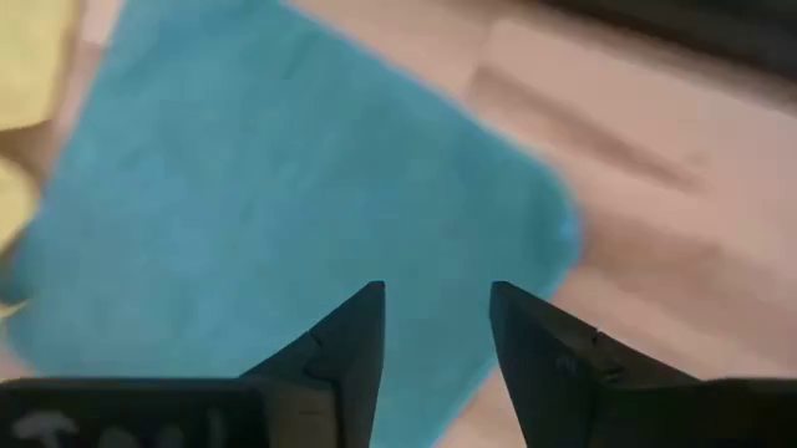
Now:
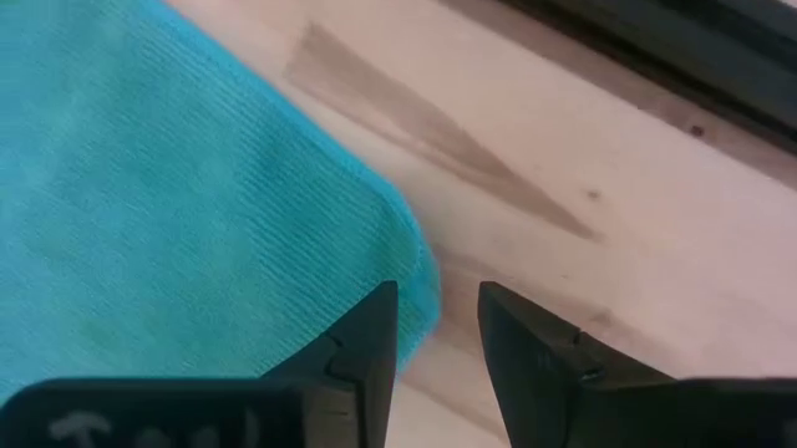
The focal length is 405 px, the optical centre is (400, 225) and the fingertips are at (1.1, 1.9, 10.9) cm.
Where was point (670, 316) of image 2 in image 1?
[773, 247]
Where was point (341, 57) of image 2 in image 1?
[507, 85]
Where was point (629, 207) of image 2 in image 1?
[724, 165]
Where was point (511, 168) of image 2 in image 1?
[630, 146]
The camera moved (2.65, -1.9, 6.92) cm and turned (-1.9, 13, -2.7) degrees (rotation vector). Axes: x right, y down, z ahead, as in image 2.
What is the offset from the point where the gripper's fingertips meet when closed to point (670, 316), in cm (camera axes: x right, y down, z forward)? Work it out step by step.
Same point in image 1: (773, 247)
Lens distortion: small
With the camera's turn undone = (773, 247) rotated by (1.9, -13, 2.7) degrees = (629, 244)
Shift in y = 244 − 316 = -72 px
Pixels from centre = 244 − 225 = 19 px
Depth = (focal length × move down − pixels from centre × move ahead) / shift = (405 × (-1.9) − 19 × 6.92) / (-72) = (-769.5 − 131.48) / (-72) = -900.98 / (-72) = 12.5 cm
Right of the camera = (x − centre x) × depth / focal length = (670 − 400) × 12.5 / 405 = 8.3 cm
Down from the camera = (y − centre y) × depth / focal length = (316 − 225) × 12.5 / 405 = 2.8 cm
From the fingertips = (right, down, depth) − fingertips = (8.3, 2.8, 12.5) − (1.1, 1.9, 10.9) = (7.2, 0.9, 1.6) cm
Would the fingertips close on that exact spot? no
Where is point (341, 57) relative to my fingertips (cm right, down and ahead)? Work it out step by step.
Same point in image 1: (507, 85)
Lens distortion: small
With the camera's turn undone = (507, 85) rotated by (1.9, -13, 2.7) degrees = (420, 78)
Shift in x = 420 − 341 = 79 px
Pixels from centre = 420 − 400 = 20 px
Depth = (focal length × move right − pixels from centre × move ahead) / shift = (405 × 2.65 − 20 × 6.92) / 79 = (1073.25 − 138.4) / 79 = 934.85 / 79 = 11.8 cm
Right of the camera = (x − centre x) × depth / focal length = (341 − 400) × 11.8 / 405 = -1.7 cm
Down from the camera = (y − centre y) × depth / focal length = (57 − 225) × 11.8 / 405 = -4.9 cm
From the fingertips = (right, down, depth) − fingertips = (-1.7, -4.9, 11.8) − (1.1, 1.9, 10.9) = (-2.8, -6.8, 0.9) cm
Would the fingertips close on that exact spot? no
